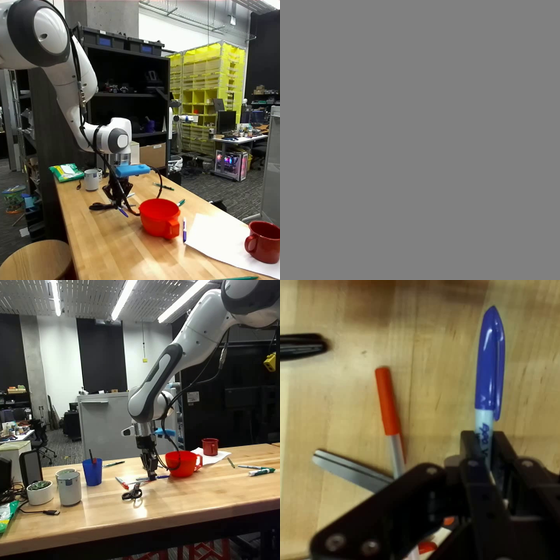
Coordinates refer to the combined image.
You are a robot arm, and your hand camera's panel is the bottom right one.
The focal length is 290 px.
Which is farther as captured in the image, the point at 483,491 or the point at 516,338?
the point at 516,338

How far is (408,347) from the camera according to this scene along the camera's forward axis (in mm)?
178

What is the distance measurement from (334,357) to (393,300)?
0.049 meters

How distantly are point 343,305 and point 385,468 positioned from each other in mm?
107

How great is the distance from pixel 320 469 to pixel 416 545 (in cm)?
11.1

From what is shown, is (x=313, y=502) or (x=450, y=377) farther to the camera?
(x=313, y=502)

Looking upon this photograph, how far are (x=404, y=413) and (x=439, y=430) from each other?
2.7 centimetres

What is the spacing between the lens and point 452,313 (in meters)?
0.174

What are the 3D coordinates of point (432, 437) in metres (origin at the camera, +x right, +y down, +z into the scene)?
(0.009, 0.012, 0.197)

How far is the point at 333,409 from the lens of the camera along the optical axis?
0.187m

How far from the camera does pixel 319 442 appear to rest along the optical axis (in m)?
0.193

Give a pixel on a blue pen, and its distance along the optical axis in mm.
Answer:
[489,365], 145 mm

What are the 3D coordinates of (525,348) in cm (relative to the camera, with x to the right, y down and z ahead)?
(6.9, -4.7, 18.3)

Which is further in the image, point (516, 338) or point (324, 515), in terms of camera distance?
point (324, 515)

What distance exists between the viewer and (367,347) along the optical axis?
17.7 cm

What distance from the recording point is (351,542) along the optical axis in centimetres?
8.2

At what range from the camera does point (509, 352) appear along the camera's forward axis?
0.183m

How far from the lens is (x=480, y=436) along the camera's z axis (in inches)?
6.11
